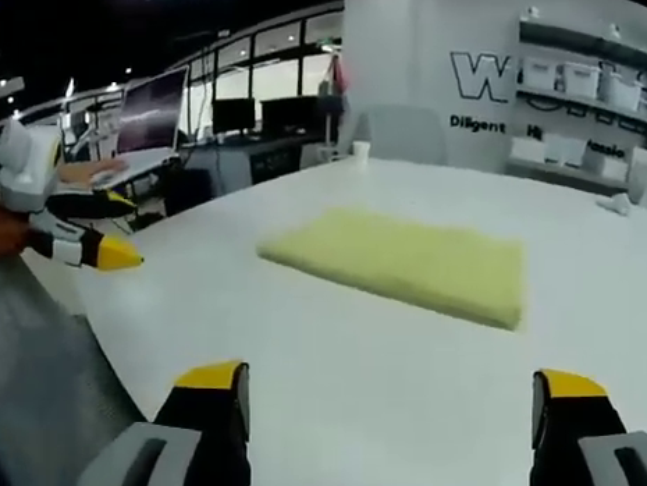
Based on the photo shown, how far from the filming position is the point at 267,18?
3.35 meters

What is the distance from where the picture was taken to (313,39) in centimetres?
331.8

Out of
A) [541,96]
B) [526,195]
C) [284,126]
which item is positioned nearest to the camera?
[526,195]

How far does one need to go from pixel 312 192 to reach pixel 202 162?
2.21 m

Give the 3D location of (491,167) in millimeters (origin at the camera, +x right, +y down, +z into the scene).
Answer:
(1515, -697, 2311)

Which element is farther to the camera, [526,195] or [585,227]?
[526,195]

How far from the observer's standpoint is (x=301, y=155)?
8.679 ft

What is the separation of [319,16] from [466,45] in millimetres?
2176

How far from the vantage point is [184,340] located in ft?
0.91

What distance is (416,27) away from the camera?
2.15 meters

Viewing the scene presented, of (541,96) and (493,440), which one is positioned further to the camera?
(541,96)

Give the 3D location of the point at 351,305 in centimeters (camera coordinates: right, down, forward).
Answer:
(3.0, 6.9, 32.0)

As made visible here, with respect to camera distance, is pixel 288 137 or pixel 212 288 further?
pixel 288 137

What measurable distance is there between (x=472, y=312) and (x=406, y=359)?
9.5cm

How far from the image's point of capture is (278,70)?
3.78m

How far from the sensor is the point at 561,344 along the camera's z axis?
0.21m

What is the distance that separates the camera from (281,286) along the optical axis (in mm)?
366

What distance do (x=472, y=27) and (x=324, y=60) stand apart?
2004 mm

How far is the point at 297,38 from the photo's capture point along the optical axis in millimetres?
3427

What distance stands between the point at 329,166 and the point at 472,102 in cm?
199.1

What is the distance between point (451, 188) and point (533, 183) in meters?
0.41

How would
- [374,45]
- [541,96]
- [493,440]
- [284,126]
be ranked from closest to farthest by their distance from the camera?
[493,440] < [541,96] < [374,45] < [284,126]

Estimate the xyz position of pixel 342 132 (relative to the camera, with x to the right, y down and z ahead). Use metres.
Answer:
(0.167, -1.098, 2.810)
